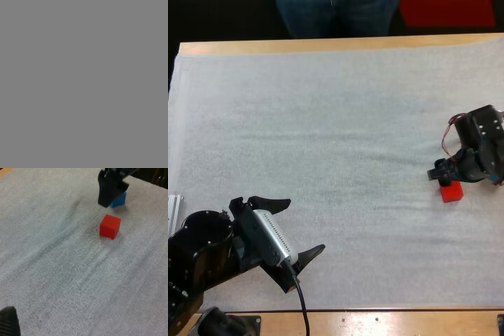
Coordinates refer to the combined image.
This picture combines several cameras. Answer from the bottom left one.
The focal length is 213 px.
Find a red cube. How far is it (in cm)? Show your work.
Pixel: (109, 226)
Edges: (106, 237), (113, 216)
Apparent size = √((113 − 106)² + (237 − 216)²) = 22 px
Physical size ≈ 5.2 cm
Depth = focal length × physical size ÷ apparent size = 213 × 5.2 ÷ 22 = 50.3 cm
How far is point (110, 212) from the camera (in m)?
0.560
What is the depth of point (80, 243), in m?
0.502
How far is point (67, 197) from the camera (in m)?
0.598
